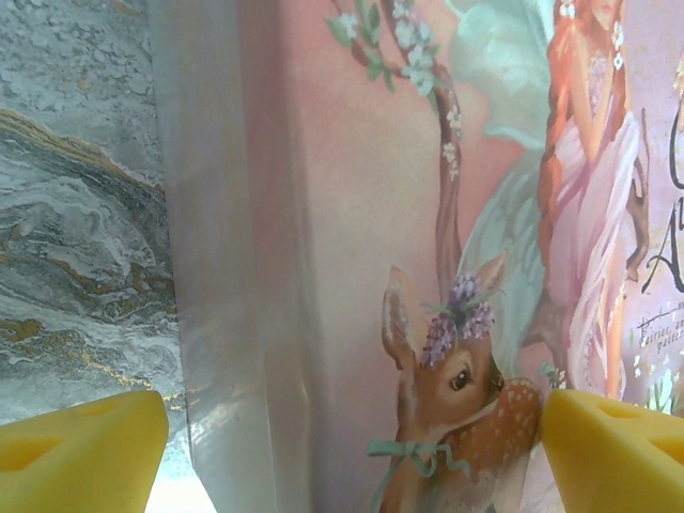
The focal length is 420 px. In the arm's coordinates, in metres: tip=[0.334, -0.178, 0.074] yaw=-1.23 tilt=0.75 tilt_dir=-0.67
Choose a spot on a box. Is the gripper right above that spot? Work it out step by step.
Box: at (353, 214)
Going straight down, the gripper lands at: (348, 411)
Error right in the image ≈ -0.014 m
Error up in the image ≈ 0.043 m
Image right, in the arm's axes = (cos(yaw), sin(yaw)) = (cos(-1.23), sin(-1.23)) = (0.334, -0.942)
Image up, in the arm's axes = (-sin(yaw), cos(yaw)) = (0.942, 0.334)
Move = error right × image right + error up × image up = -0.014 × (0.334, -0.942) + 0.043 × (0.942, 0.334) = (0.036, 0.028) m
Goal = tip + move = (0.334, -0.178) + (0.036, 0.028) = (0.370, -0.150) m
Length of the move = √(0.036² + 0.028²) = 0.046 m
Lined up (within 0.02 m)? 0.046 ≥ 0.02, so no
